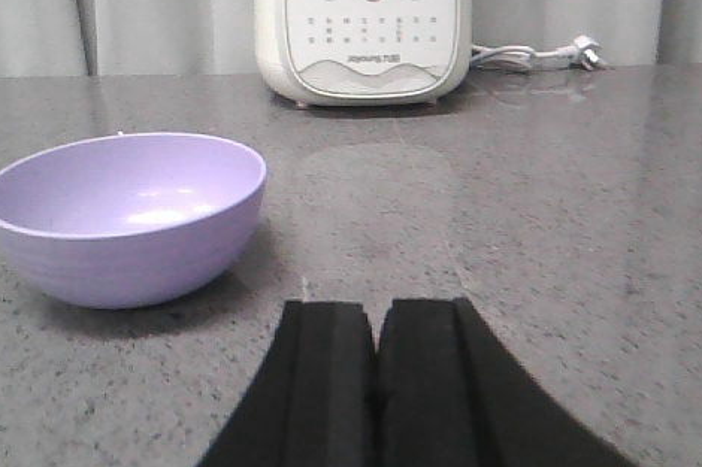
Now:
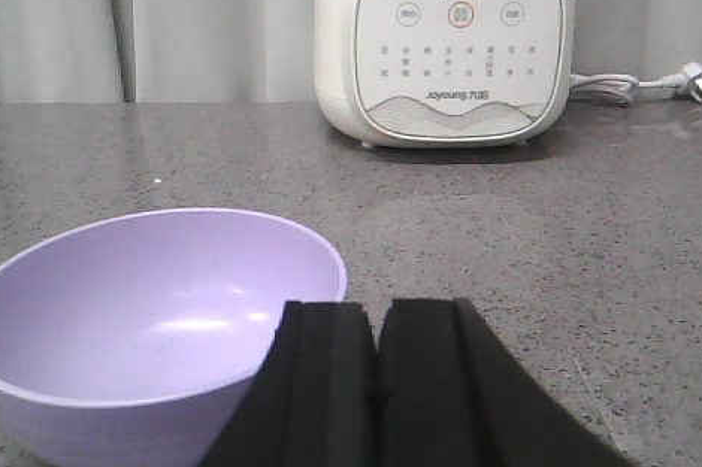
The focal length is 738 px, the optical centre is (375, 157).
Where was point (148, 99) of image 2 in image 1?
[109, 72]
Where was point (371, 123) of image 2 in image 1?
[302, 83]
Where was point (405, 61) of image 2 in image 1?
[328, 30]
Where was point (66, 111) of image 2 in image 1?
[35, 83]
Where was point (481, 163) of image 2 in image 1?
[396, 116]
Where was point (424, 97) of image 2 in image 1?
[346, 61]
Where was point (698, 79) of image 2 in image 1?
[587, 50]
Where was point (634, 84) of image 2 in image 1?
[532, 54]
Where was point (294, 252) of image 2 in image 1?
[229, 162]
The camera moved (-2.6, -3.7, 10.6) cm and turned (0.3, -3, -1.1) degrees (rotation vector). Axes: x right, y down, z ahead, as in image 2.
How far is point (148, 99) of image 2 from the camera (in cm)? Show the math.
In image 1: (109, 72)
Lens distortion: small
Corrected for the turn = (109, 72) rotated by (-0.3, 3, 1.1) degrees = (154, 73)
Disparity in y = 73 - 99 = -26 px
Pixels from centre = 73 - 157 = -84 px
Depth = (focal length * move down - pixels from centre * move ahead) / disparity = (738 * (-3.7) - (-84) * 10.6) / (-26) = (-2730.6 - (-890.4)) / (-26) = -1840.2 / (-26) = 70.8 cm
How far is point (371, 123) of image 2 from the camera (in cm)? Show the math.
In image 1: (302, 83)
Lens distortion: small
Corrected for the turn = (302, 83) rotated by (-0.3, 3, 1.1) degrees = (342, 86)
Disparity in y = 86 - 123 = -37 px
Pixels from centre = 86 - 157 = -71 px
Depth = (focal length * move down - pixels from centre * move ahead) / disparity = (738 * (-3.7) - (-71) * 10.6) / (-37) = (-2730.6 - (-752.6)) / (-37) = -1978 / (-37) = 53.5 cm
